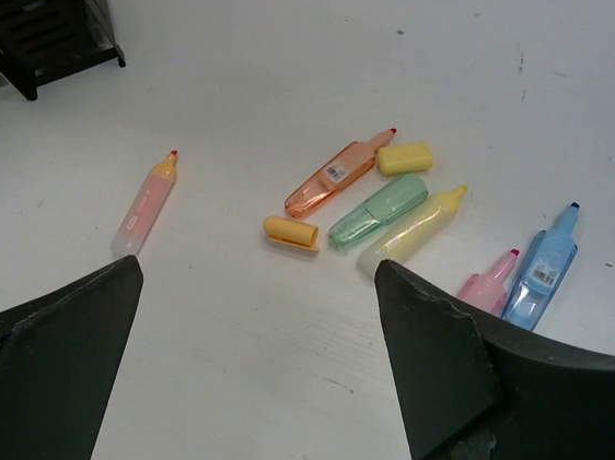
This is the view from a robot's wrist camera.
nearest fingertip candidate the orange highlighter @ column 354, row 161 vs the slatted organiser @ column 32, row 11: the orange highlighter
